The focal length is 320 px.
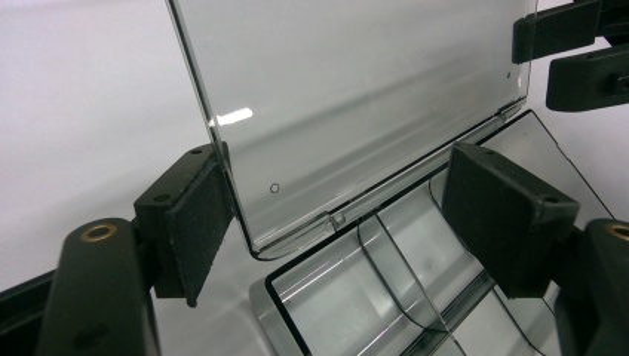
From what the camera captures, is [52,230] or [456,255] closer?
[52,230]

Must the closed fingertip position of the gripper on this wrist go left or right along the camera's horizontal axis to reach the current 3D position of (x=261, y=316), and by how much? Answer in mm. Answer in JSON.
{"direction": "left", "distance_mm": 26}

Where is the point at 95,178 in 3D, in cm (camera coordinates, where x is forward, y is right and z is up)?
(13.3, -9.1, 0.0)

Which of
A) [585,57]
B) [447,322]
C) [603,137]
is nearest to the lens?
[585,57]

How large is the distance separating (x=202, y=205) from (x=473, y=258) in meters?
0.160

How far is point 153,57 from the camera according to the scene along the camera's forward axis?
0.533 ft

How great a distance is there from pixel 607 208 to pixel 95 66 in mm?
356

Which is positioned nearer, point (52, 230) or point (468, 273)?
point (52, 230)

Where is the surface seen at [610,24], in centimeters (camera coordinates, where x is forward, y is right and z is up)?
(16.6, 15.2, 7.9)

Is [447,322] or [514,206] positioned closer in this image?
[514,206]

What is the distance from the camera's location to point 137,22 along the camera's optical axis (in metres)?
0.166

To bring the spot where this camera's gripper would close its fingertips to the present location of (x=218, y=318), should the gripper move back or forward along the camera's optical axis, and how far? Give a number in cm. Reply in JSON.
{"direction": "forward", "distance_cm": 2.2}

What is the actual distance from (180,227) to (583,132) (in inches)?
13.52

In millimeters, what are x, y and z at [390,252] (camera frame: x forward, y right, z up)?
(146, 34, -34)

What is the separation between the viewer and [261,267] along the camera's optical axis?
0.143 m

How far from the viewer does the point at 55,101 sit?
0.454ft

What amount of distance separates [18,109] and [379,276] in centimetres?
17.4

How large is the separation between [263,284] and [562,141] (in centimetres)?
28.2

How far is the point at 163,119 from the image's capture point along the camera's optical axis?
0.499ft

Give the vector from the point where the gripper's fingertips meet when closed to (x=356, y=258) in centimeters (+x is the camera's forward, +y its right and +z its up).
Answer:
(5.0, 1.6, -4.4)

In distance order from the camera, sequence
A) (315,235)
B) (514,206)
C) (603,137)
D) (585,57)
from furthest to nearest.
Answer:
(603,137) > (585,57) > (315,235) > (514,206)

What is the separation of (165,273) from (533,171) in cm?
25.5

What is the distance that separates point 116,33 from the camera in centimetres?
16.0

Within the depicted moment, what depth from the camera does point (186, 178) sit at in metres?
0.077

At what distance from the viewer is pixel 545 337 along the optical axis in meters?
0.180

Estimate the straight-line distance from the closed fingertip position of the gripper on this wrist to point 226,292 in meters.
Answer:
0.072

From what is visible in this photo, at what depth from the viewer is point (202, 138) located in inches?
6.13
